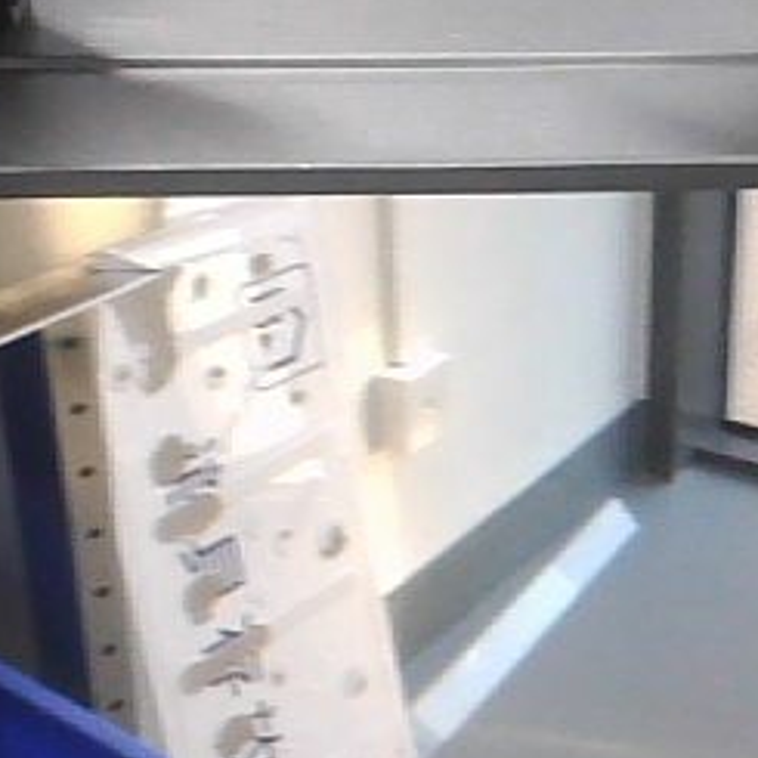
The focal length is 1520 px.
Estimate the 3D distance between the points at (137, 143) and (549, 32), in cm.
10.4
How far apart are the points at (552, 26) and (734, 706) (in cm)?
140.2
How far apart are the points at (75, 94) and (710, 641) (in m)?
1.52
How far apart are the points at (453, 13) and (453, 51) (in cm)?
1.6
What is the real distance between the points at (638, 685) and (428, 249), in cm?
56.7
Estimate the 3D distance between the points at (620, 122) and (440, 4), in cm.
6.2
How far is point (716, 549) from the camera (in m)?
1.93
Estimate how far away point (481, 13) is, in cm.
36.7
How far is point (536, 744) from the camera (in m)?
1.61
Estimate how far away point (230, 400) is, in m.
1.43
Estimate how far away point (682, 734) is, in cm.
161.4
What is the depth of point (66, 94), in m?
0.34
